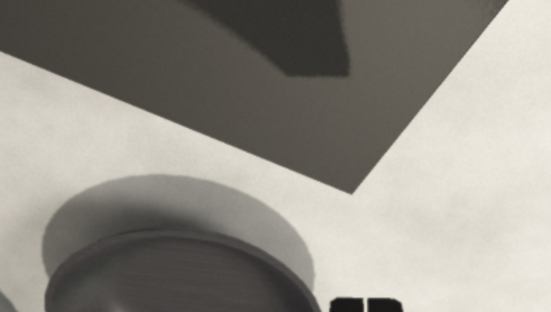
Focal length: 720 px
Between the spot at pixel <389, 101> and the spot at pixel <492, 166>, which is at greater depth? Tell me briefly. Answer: The spot at pixel <492, 166>, by depth.
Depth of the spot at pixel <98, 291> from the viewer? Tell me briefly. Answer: Somewhere near 30.2 cm.
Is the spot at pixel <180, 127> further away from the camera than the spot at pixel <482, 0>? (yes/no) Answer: Yes
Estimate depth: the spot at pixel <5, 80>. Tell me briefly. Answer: It's about 24.2 cm away.
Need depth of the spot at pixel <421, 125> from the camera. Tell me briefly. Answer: I'd estimate 24.3 cm.
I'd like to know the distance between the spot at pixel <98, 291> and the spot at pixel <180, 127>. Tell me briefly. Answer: ~9.3 cm
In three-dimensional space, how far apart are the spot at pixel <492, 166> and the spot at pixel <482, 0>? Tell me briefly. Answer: Roughly 10.9 cm.
